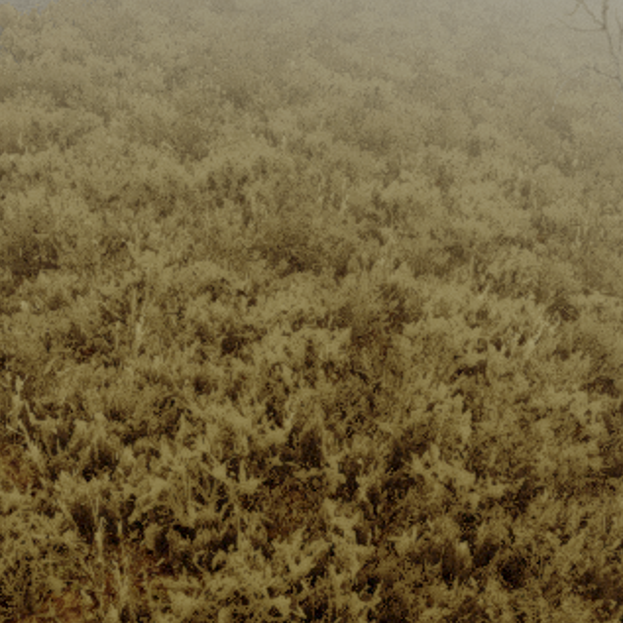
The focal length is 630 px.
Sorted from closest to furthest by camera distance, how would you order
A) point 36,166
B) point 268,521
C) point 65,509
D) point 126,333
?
point 65,509
point 268,521
point 126,333
point 36,166

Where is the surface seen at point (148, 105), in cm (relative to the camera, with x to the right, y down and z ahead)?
(-194, -254, 778)

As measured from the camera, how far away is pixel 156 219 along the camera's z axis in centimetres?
619

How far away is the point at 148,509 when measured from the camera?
3438 mm

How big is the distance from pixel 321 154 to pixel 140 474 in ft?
17.7

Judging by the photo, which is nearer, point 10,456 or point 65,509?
point 65,509

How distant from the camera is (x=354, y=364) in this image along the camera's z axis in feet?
15.8

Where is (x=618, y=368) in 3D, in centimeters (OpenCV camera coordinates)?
(254, 46, 496)

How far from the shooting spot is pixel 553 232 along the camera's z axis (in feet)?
24.1

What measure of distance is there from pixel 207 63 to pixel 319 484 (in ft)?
27.1

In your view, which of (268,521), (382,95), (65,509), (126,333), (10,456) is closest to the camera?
(65,509)

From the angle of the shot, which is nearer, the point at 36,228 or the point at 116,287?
the point at 116,287

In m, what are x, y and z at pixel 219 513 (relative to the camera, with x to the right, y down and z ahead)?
(-0.47, 1.08, 3.57)

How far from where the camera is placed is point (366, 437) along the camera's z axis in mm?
3960

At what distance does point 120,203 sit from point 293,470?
334cm

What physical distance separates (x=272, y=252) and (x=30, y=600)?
3.18 metres

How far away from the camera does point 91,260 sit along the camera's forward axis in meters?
5.23

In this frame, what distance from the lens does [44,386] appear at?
4102mm

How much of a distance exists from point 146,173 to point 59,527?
360cm

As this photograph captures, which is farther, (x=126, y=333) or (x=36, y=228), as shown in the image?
(x=36, y=228)

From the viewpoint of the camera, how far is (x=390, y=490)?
4036mm

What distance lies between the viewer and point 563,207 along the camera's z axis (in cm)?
664

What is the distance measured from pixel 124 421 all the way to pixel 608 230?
5.27 metres
